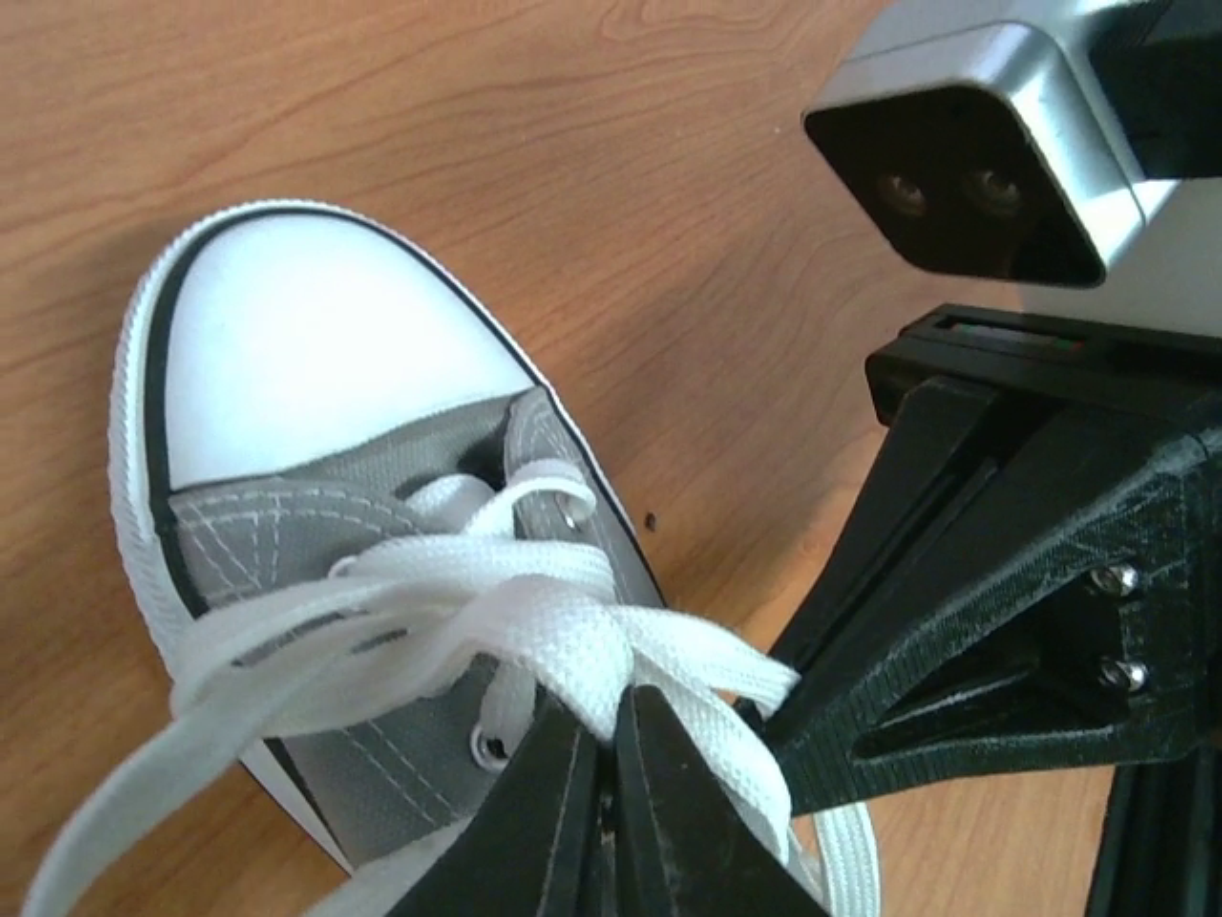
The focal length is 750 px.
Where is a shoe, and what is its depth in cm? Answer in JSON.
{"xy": [379, 543], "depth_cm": 11.3}
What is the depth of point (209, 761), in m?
0.108
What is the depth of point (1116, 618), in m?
0.116
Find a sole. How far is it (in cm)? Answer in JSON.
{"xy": [163, 606], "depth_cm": 11.5}
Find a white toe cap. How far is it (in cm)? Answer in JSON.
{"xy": [319, 335], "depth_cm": 12.7}
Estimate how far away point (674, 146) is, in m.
0.266
